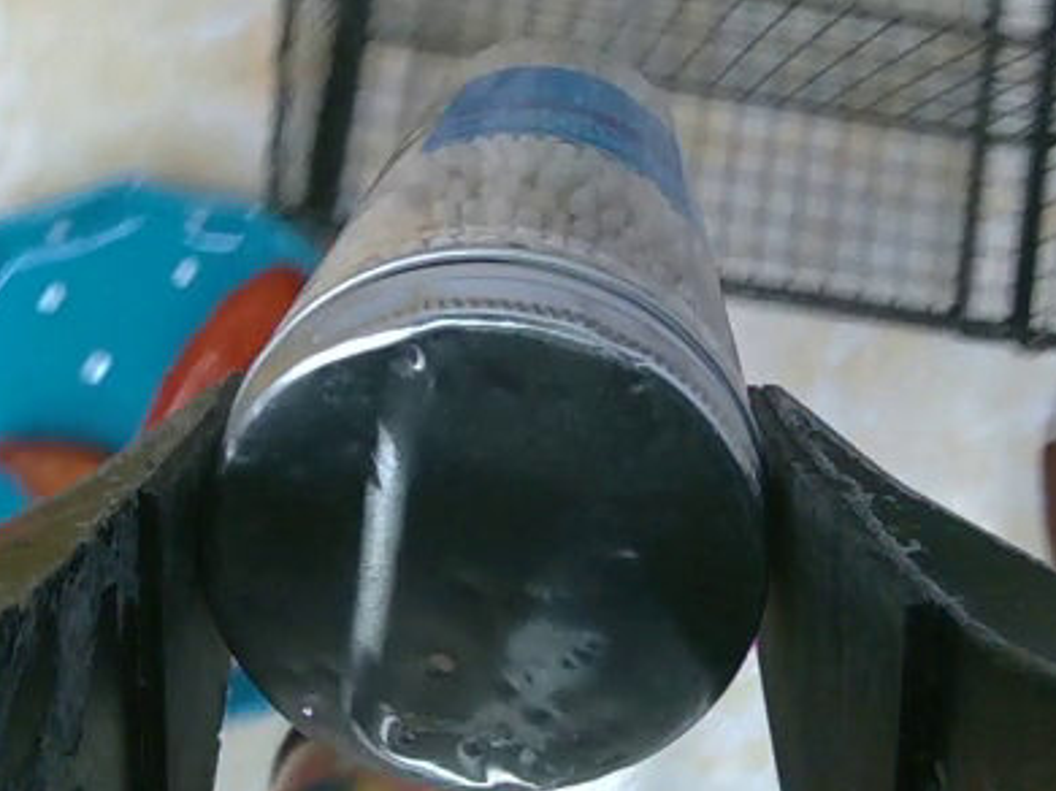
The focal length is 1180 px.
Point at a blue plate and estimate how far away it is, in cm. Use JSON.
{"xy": [31, 342], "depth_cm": 42.3}
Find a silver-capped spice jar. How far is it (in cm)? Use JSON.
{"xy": [486, 535], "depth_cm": 11.5}
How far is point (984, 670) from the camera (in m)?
0.072
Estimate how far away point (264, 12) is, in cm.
44.7
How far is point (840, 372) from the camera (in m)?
0.450
